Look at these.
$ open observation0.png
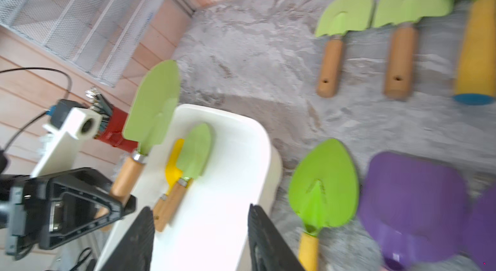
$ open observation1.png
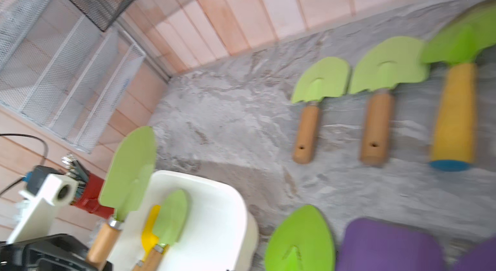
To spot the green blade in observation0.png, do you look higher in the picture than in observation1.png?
Yes.
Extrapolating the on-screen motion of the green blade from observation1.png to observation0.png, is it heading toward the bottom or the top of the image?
The top.
